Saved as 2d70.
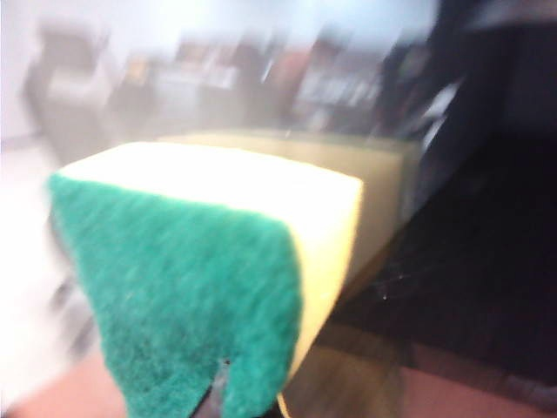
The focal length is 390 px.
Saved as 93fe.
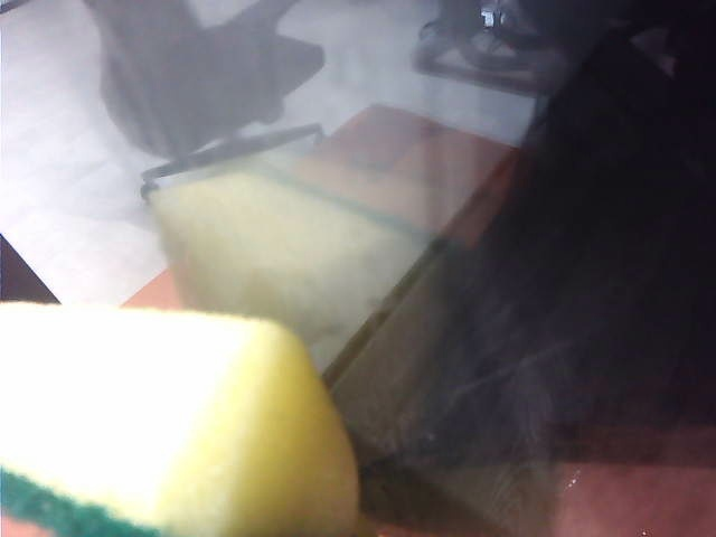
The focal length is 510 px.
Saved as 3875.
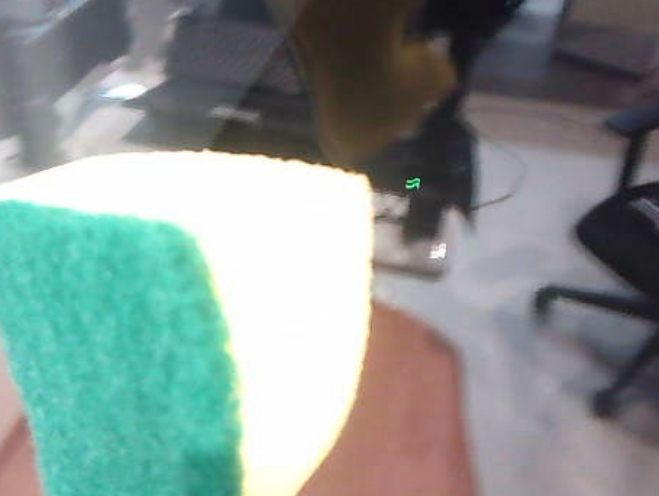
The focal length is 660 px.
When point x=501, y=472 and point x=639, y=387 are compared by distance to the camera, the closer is point x=501, y=472.
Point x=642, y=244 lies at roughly 1.65 metres from the camera.
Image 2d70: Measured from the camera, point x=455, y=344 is 0.70 metres away.
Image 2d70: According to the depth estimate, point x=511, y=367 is 0.66 metres from the camera.
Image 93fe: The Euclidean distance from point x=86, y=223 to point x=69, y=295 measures 0.10 metres.
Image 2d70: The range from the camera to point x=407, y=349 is 0.69 metres.
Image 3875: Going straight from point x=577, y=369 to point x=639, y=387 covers 0.16 metres.
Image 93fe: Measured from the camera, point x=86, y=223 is 0.55 metres away.
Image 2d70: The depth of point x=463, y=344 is 0.70 metres.
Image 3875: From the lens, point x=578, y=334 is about 2.04 metres away.
